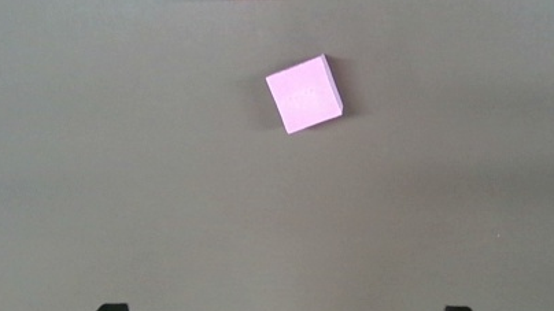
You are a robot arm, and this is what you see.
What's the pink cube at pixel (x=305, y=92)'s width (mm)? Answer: I'd estimate 62 mm.
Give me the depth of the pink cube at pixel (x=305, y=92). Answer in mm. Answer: Roughly 540 mm from the viewpoint.
